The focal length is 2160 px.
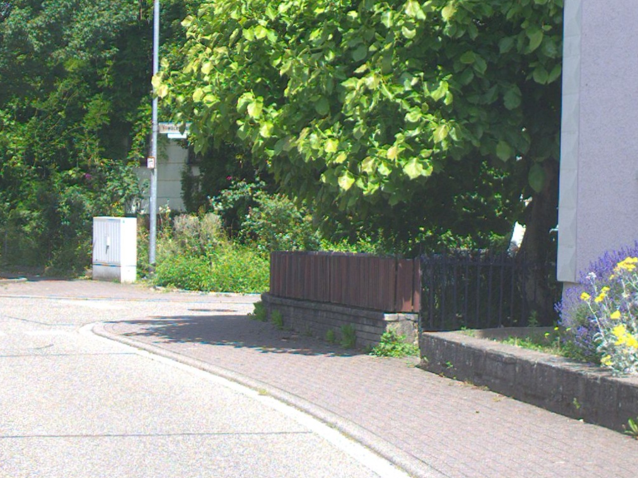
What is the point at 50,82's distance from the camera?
3846cm

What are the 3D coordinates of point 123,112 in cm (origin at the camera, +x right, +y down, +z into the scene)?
(-395, -254, 4353)

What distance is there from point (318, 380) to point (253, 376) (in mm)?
697

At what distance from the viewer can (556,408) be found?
15.5m

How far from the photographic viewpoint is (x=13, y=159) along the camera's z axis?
45068 millimetres

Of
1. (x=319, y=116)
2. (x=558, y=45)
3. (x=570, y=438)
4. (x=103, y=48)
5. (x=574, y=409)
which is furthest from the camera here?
(x=103, y=48)

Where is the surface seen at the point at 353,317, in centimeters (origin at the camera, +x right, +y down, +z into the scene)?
(36, 81, 2257)

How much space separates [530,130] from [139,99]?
24159 millimetres

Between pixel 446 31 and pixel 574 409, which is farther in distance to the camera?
pixel 446 31

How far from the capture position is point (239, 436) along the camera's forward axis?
14553mm

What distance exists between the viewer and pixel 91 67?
143 feet

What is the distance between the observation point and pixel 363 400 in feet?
55.0

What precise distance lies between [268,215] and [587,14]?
2003 cm

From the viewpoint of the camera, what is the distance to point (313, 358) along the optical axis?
825 inches

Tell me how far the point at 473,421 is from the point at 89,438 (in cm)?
269

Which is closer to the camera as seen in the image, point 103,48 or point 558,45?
point 558,45

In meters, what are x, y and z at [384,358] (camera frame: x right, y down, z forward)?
(0.63, 1.14, 20.68)

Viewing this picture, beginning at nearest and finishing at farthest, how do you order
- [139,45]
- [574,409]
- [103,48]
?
[574,409], [103,48], [139,45]

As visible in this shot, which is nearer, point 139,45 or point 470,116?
point 470,116

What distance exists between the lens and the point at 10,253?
149ft

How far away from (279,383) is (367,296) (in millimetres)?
4062

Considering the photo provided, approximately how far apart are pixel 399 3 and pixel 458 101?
1101 mm

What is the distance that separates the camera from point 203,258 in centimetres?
3715
